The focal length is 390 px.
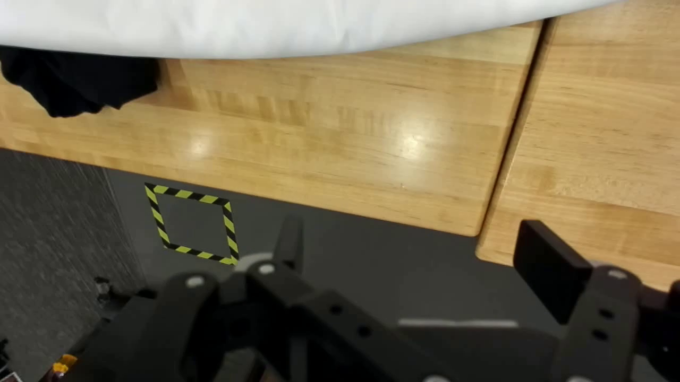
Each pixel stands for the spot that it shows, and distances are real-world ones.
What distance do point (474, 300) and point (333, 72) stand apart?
152.0cm

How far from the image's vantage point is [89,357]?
1.861 m

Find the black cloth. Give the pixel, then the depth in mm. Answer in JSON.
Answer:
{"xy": [85, 79], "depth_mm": 364}

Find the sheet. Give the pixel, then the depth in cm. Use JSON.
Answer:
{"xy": [297, 26], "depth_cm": 29.4}

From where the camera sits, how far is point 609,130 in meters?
0.310

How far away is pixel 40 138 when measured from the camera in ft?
1.615

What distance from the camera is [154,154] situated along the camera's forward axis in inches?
17.98

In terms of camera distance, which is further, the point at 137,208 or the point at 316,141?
the point at 137,208

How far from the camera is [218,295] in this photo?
0.345 feet

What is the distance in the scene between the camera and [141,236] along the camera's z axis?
2.038 meters

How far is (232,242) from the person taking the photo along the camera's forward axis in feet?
6.070

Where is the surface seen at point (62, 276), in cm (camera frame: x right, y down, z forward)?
(-179.3, 55.2, 251.3)

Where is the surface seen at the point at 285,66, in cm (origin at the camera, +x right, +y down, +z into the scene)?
(-5.0, -11.3, 35.3)

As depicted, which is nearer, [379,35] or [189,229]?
[379,35]

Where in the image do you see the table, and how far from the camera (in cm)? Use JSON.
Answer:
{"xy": [345, 122], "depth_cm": 36.8}

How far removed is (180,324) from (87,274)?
281.0cm

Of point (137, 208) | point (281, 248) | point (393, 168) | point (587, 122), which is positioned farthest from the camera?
point (137, 208)

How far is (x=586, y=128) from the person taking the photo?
0.314 meters

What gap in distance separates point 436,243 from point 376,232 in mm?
240

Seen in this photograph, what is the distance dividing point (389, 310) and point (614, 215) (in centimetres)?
155.9
